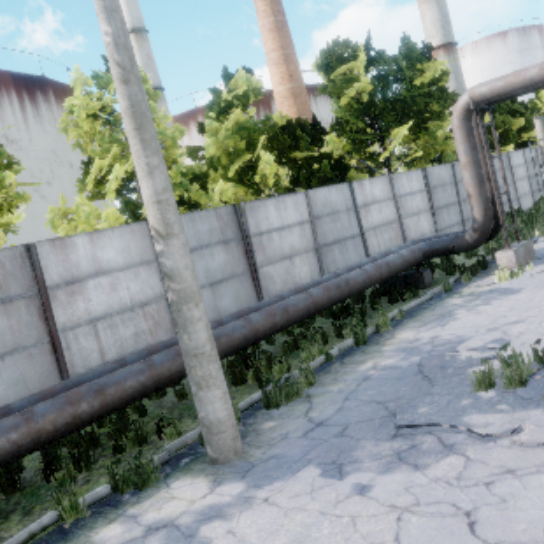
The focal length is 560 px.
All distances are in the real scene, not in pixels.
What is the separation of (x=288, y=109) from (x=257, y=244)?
196ft

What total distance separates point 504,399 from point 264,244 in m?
9.47

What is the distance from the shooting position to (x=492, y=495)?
5230mm

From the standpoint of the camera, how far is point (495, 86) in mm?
14760

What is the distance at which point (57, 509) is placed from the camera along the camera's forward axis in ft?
24.0

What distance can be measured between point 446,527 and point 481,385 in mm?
3135

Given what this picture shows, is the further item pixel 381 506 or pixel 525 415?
pixel 525 415

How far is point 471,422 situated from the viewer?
266 inches

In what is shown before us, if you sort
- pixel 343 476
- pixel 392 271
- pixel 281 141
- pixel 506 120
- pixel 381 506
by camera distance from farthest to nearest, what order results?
pixel 506 120
pixel 281 141
pixel 392 271
pixel 343 476
pixel 381 506

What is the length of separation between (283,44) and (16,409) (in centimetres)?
6998

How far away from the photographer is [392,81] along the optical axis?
80.0ft

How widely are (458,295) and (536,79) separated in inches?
237

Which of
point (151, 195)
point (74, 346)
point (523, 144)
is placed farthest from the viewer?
point (523, 144)

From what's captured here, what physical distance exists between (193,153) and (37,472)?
20568mm

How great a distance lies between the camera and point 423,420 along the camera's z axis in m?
7.09

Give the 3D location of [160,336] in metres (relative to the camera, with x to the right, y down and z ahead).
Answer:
(-2.52, 1.44, 13.16)

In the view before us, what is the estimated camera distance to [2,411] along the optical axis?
865cm

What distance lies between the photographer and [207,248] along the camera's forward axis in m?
14.5

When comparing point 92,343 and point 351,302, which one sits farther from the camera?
point 351,302

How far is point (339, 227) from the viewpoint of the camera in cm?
1884

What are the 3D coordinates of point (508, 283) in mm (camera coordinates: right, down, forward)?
(6152, 278, 14223)

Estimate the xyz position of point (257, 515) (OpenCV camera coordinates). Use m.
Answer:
(-0.14, 2.58, 6.12)

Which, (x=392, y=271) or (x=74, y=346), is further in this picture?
(x=392, y=271)
